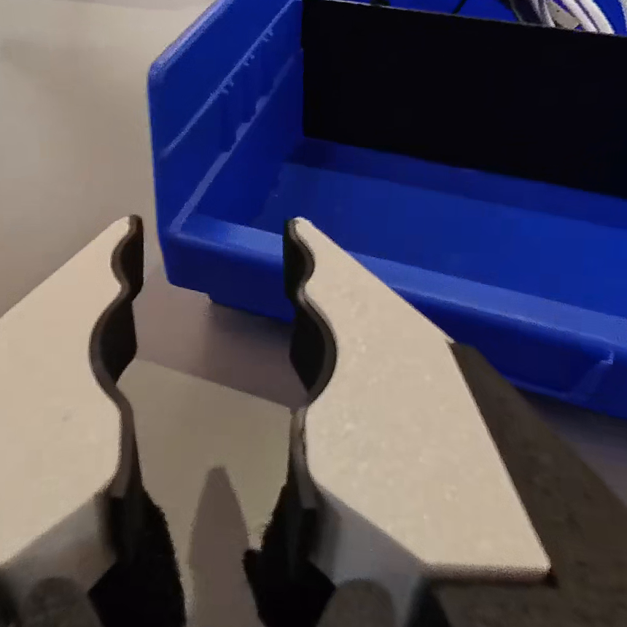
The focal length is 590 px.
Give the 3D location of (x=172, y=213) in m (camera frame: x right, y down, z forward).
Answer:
(-0.050, -0.035, 0.194)

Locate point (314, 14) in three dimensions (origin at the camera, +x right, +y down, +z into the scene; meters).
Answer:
(-0.002, -0.139, 0.267)

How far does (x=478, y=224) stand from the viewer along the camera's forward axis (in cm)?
28.7

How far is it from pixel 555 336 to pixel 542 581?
4.84 inches

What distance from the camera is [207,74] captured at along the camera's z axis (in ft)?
0.641

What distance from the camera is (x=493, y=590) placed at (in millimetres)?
66

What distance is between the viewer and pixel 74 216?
0.888 ft

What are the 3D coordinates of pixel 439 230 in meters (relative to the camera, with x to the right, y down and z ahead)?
(0.054, -0.039, 0.281)

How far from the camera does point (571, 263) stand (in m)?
0.274

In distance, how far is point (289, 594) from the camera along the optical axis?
17.3 cm

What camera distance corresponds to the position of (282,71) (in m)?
0.263

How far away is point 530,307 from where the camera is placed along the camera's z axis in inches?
7.25

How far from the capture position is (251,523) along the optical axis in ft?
0.607
